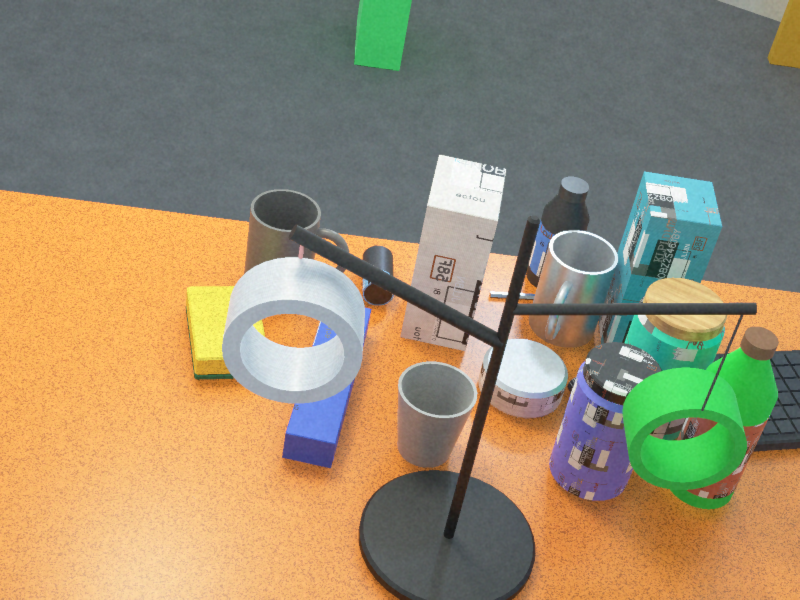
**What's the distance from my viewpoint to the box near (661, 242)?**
Estimated at 131 cm.

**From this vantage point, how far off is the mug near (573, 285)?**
I'd estimate 136 cm.

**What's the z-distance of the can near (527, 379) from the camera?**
132 cm, roughly.

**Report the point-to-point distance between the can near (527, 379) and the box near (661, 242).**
Approximately 19 cm.

